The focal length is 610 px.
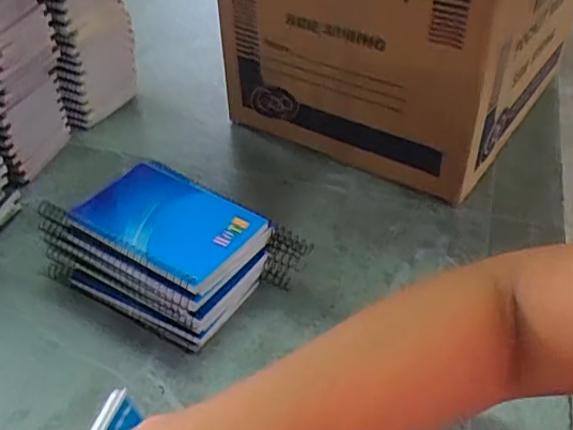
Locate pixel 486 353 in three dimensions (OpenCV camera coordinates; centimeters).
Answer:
(9.3, 6.4, 28.0)

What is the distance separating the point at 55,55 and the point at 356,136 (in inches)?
12.60

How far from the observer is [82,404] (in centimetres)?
41.4

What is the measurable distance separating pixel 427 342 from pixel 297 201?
30.0 cm

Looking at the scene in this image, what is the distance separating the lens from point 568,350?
0.276 metres

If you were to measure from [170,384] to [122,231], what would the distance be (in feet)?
0.372

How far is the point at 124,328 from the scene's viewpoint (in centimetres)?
46.3

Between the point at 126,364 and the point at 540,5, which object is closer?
the point at 126,364

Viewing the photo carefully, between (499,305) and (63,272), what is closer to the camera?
(499,305)

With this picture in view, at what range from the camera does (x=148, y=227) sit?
43.3 centimetres

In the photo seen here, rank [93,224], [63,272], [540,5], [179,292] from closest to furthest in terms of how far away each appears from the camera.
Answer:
[179,292]
[93,224]
[63,272]
[540,5]

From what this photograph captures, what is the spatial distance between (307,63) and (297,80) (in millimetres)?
24

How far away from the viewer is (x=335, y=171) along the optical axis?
1.985 ft

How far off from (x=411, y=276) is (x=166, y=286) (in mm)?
208

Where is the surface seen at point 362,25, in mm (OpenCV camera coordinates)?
(62, -153, 487)

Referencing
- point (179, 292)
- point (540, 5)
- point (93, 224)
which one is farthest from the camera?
point (540, 5)

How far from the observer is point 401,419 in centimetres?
28.2

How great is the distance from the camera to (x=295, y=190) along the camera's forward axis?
1.903 feet

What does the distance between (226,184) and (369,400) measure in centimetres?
35.8

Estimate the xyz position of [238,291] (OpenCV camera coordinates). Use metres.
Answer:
(-0.035, 0.056, 0.445)

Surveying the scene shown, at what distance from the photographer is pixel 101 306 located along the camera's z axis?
18.81 inches

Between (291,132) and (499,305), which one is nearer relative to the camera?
(499,305)

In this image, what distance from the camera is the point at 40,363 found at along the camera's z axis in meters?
0.440
